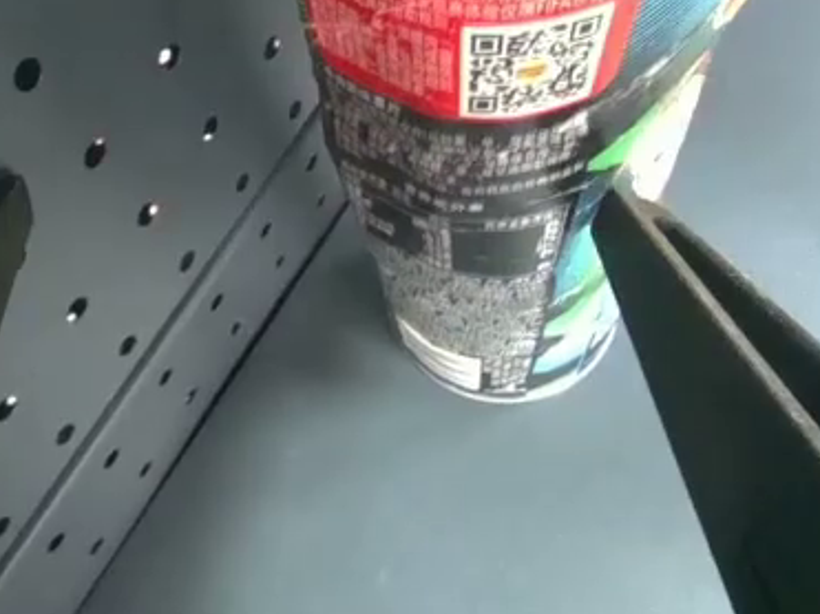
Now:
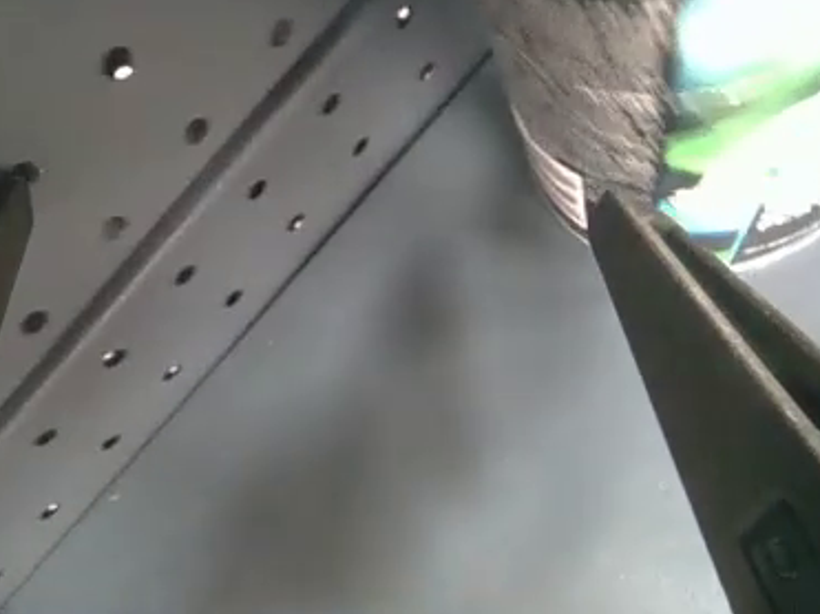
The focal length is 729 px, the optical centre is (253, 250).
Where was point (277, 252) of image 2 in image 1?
[169, 425]
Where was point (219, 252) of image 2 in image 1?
[126, 435]
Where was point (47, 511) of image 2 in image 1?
out of view
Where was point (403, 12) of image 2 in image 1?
[253, 230]
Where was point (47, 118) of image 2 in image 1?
[8, 359]
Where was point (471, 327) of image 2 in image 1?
[333, 464]
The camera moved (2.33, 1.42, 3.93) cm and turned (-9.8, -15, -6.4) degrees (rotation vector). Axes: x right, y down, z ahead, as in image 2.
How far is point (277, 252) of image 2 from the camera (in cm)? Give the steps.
Match in image 1: (169, 425)
Lens distortion: small
Without the rotation = (169, 425) rotated by (9.8, 15, 6.4) degrees = (349, 297)
Parallax in x = 349 − 277 = 72 px
Pixels from centre = 349 − 253 = 96 px
Depth = (focal length × move right − pixels from centre × move ahead) ÷ parallax = (729 × 2.33 − 96 × 3.93) ÷ 72 = (1698.57 − 377.28) ÷ 72 = 1321.29 ÷ 72 = 18.4 cm
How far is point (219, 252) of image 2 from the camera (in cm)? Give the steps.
Match in image 1: (126, 435)
Lens distortion: small
Without the rotation = (126, 435) rotated by (9.8, 15, 6.4) degrees = (307, 301)
Parallax in x = 307 − 219 = 88 px
Pixels from centre = 307 − 253 = 54 px
Depth = (focal length × move right − pixels from centre × move ahead) ÷ parallax = (729 × 2.33 − 54 × 3.93) ÷ 88 = (1698.57 − 212.22) ÷ 88 = 1486.35 ÷ 88 = 16.9 cm
